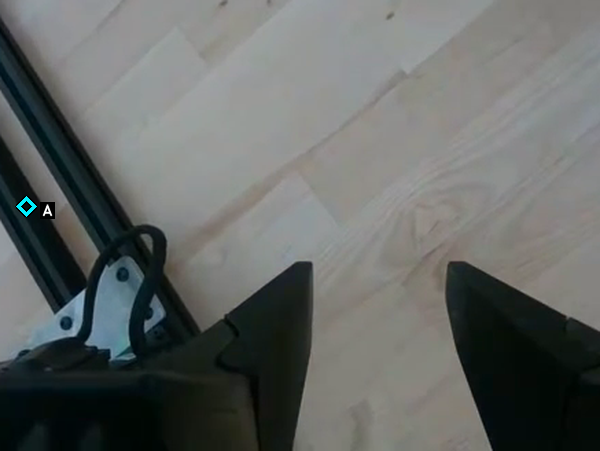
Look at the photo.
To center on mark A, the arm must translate left.
